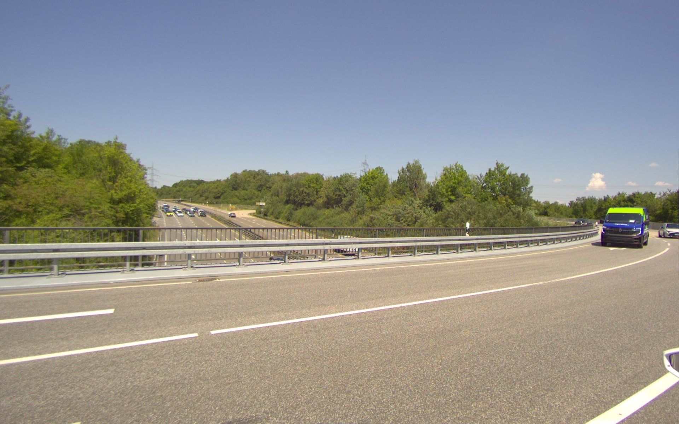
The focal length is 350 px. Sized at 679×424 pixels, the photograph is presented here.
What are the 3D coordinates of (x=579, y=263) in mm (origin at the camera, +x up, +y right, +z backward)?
(-1579, 7915, -11593)

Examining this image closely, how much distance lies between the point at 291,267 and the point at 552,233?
18.6 m

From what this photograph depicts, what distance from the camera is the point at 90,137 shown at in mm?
72592

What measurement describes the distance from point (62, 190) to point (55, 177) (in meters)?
1.58

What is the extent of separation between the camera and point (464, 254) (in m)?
13.7

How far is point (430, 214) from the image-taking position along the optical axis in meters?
62.5

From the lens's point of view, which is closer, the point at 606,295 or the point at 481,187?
the point at 606,295

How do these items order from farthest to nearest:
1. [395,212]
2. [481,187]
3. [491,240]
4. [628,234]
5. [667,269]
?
[395,212]
[481,187]
[628,234]
[491,240]
[667,269]

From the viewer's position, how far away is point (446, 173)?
69.0 metres

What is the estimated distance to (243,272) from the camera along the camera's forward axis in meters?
8.48

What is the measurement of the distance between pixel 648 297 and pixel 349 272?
19.9ft

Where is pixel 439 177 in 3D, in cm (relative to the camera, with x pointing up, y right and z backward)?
(719, 1980, -7111)

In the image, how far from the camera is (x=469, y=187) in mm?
68852

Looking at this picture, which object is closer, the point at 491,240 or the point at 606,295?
the point at 606,295

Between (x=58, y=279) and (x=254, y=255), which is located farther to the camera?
(x=254, y=255)

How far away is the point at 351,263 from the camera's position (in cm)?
1064

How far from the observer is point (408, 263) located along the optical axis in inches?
425

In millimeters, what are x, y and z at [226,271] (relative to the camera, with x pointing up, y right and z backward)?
(-1364, -2858, -8603)

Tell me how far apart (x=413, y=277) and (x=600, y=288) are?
13.0 feet

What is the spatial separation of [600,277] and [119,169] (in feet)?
119

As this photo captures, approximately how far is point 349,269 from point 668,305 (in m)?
6.47

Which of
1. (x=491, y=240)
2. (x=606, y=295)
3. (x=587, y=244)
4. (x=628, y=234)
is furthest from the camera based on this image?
(x=628, y=234)

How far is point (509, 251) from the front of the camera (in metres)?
15.3
